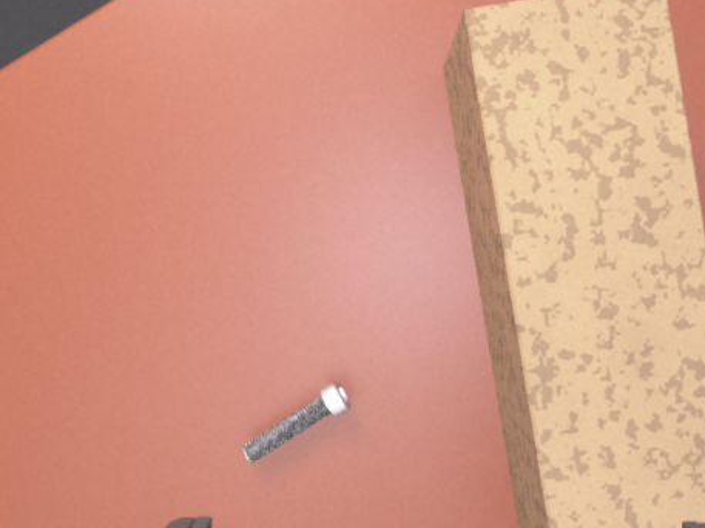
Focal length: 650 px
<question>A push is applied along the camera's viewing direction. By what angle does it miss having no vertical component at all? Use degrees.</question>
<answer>85</answer>
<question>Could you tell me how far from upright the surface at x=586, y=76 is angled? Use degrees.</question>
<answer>90</answer>
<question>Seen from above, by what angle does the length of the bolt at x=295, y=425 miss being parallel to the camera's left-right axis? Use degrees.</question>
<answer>33</answer>
